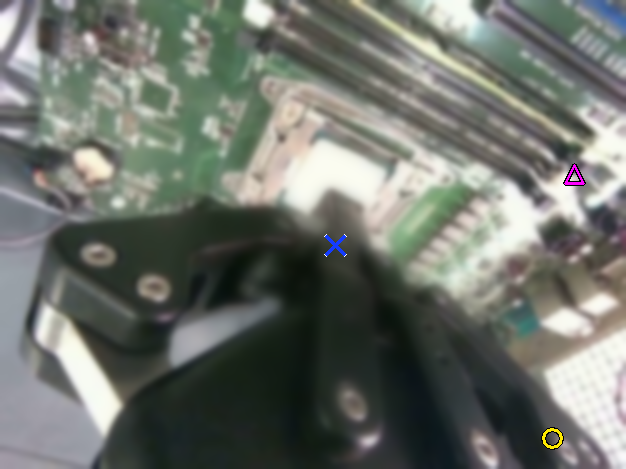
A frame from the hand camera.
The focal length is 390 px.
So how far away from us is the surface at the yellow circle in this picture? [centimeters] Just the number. 7.8
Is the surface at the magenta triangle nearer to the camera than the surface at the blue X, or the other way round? surface at the blue X
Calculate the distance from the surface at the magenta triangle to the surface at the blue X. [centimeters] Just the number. 12.2
